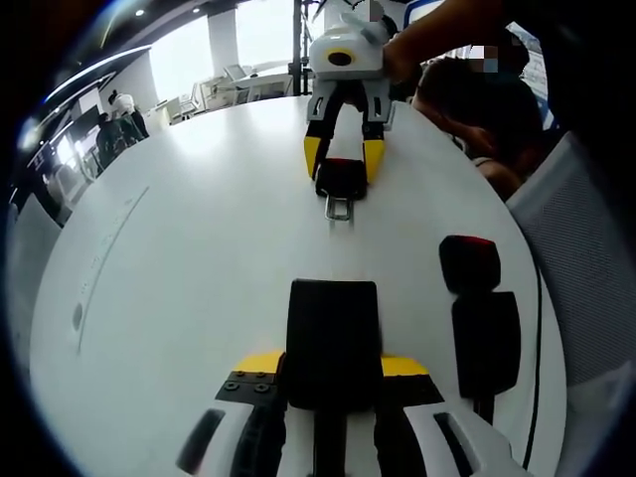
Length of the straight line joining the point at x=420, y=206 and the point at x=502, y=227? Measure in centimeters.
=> 12.1 cm
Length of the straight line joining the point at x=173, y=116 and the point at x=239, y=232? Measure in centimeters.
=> 486.7 cm
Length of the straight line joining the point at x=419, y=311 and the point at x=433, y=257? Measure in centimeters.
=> 5.4 cm
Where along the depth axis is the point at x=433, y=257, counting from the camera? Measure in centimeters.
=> 16.9 cm
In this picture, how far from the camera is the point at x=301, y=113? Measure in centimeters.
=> 38.5 cm
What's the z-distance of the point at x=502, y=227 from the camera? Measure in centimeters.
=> 19.8 cm
